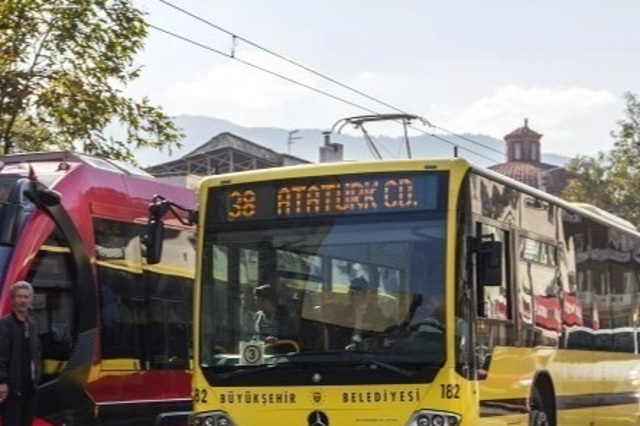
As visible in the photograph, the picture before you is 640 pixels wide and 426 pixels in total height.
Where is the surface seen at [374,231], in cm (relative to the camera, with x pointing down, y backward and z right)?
(16, -1227, 47)

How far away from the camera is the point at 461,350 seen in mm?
11831

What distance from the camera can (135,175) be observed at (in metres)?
16.5

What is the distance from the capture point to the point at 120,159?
2336cm

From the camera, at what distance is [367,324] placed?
1198 cm

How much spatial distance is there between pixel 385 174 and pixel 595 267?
17.0 feet

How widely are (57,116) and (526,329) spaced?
433 inches

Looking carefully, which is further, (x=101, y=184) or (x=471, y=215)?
(x=101, y=184)

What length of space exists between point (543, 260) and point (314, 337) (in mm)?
3488

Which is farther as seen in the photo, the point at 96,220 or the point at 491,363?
the point at 96,220

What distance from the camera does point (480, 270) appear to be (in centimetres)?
1221

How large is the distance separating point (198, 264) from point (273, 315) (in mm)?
984

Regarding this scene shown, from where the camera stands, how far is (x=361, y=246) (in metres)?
12.2

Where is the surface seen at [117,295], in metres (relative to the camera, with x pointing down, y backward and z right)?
(0.90, -15.83, -2.20)

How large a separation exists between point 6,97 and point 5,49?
728mm

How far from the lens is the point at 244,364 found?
1234 centimetres

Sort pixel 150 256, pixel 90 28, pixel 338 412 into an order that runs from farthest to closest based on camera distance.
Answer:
pixel 90 28 → pixel 150 256 → pixel 338 412

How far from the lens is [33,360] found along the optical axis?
13320mm

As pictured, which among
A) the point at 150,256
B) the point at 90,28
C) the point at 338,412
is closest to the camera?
the point at 338,412

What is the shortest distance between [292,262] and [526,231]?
9.29 feet

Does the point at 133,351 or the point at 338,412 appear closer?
the point at 338,412

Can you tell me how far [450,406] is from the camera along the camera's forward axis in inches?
460

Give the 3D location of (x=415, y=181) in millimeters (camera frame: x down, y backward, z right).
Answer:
(-270, -12310, 811)
